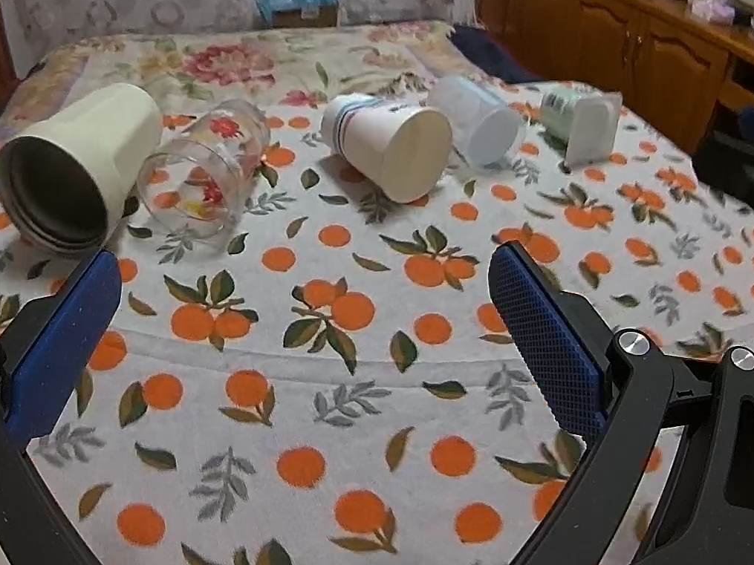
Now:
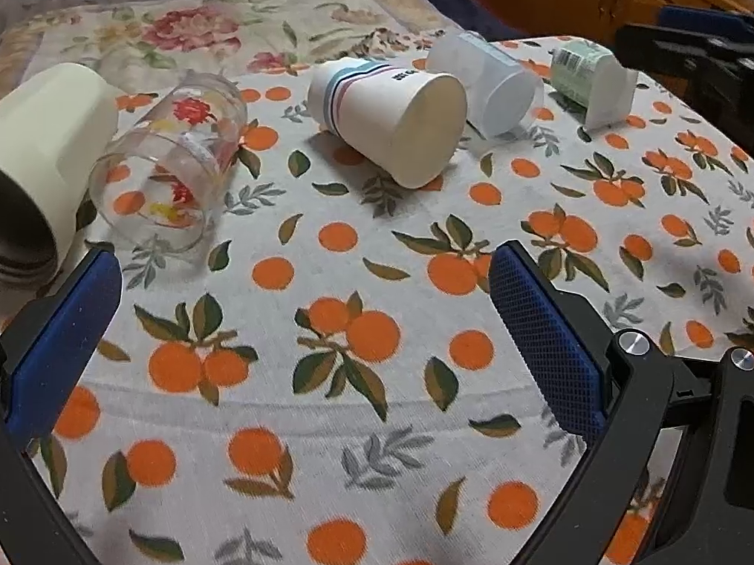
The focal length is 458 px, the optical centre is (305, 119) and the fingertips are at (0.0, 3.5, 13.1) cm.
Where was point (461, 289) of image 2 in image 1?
[431, 283]
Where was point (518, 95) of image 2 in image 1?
[502, 131]
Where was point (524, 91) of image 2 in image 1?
[508, 128]
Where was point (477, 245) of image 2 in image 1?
[450, 250]
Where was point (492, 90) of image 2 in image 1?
[477, 125]
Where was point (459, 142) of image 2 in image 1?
[446, 168]
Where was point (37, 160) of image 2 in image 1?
[100, 154]
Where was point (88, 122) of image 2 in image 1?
[141, 129]
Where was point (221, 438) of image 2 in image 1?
[221, 376]
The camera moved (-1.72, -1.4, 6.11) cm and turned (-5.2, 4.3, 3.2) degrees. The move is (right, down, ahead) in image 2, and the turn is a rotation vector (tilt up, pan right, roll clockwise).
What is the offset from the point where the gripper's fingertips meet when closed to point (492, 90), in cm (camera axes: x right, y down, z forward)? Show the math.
In image 1: (477, 125)
Lens distortion: small
With the camera's turn undone = (477, 125) rotated by (5.2, -4.3, -3.2) degrees = (438, 75)
Parallax in x = 438 - 492 = -54 px
Pixels from centre = 438 - 305 = 133 px
Depth = (focal length * move right - pixels from centre * move ahead) / parallax = (458 * (-1.72) - 133 * 6.11) / (-54) = (-787.76 - 812.63) / (-54) = -1600.39 / (-54) = 29.6 cm
Right of the camera ≈ 12.9 cm
Down from the camera ≈ -2.0 cm
Offset = (right, down, depth) - fingertips = (12.9, -2.0, 29.6) - (0.0, 3.5, 13.1) = (12.9, -5.5, 16.5) cm
Would the fingertips close on that exact spot? no
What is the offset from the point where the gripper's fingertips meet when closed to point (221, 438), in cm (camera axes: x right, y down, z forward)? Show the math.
In image 1: (221, 376)
Lens distortion: too large to triangulate
Depth ≈ 14.8 cm
Right of the camera ≈ -3.3 cm
Down from the camera ≈ 12.7 cm
Offset = (right, down, depth) - fingertips = (-3.3, 12.7, 14.8) - (0.0, 3.5, 13.1) = (-3.3, 9.2, 1.7) cm
Would the fingertips close on that exact spot? no
